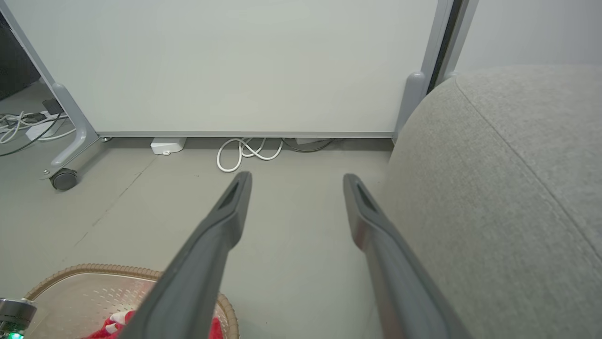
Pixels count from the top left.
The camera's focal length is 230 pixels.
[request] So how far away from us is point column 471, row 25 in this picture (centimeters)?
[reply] I'd estimate 44.5cm.
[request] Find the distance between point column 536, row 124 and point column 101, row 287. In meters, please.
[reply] It's about 0.520m.
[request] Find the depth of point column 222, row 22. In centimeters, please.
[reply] The depth is 48.6cm.
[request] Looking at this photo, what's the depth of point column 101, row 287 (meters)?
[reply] 0.316m.
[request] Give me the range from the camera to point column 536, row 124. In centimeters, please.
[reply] I'd say 16.1cm.
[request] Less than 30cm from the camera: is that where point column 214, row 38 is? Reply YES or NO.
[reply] NO
